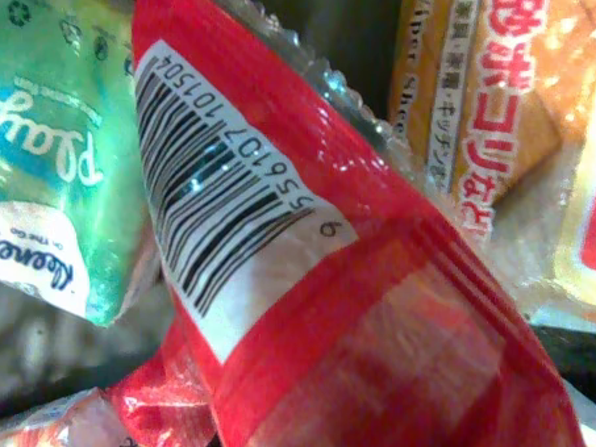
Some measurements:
> The surface at [113, 282] — depth (inches)? Digits only.
4.1
> The surface at [188, 303] from the surface at [338, 208], distance (inches)? Digits only.
1.0
> Depth of the surface at [338, 208] from the viewer (inches)? Digits only.
2.4
